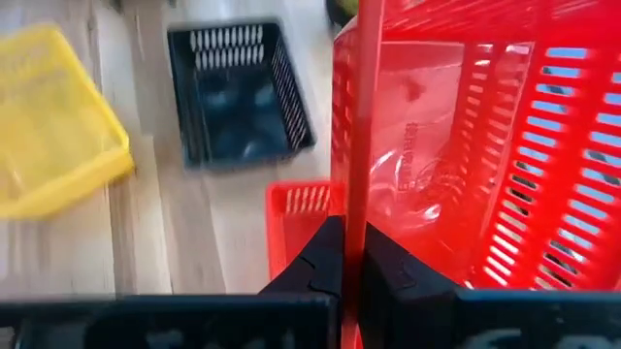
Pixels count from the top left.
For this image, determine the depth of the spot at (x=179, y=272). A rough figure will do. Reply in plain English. Looking through the camera, the spot at (x=179, y=272) is about 11 inches away.
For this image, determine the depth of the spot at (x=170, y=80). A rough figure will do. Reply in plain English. Looking through the camera, the spot at (x=170, y=80) is about 13 inches away.
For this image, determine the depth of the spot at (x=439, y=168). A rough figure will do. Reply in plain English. Looking through the camera, the spot at (x=439, y=168) is about 7 inches away.
